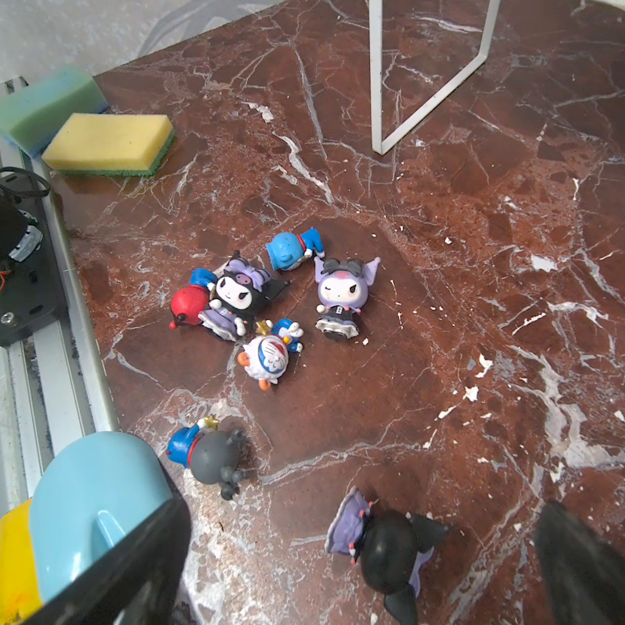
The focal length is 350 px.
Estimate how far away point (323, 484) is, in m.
0.226
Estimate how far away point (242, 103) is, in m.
0.422
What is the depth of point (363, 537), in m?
0.192
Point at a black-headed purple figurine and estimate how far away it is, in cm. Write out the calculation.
Pixel: (386, 539)
Edge pixels: (327, 535), (418, 573)
Apparent size = √((418 − 327)² + (573 − 535)²) = 99 px
Physical size ≈ 5.2 cm
Depth = focal length × physical size / apparent size = 350 × 5.2 / 99 = 18.4 cm
